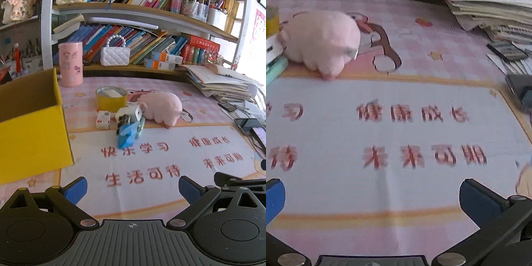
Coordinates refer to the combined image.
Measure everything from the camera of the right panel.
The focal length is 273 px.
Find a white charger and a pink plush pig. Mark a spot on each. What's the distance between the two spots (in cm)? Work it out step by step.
White charger: at (270, 49), depth ~ 32.3 cm
Pink plush pig: at (322, 42), depth ~ 30.4 cm
Offset in the image plane ~ 7.3 cm
Depth offset = 32.3 - 30.4 = 1.9 cm
Total distance = sqrt(offset in the image plane**2 + depth offset**2) = sqrt(7.3**2 + 1.9**2) = 7.5 cm
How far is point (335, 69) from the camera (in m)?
0.33
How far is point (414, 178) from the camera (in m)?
0.25
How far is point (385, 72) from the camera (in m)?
0.37
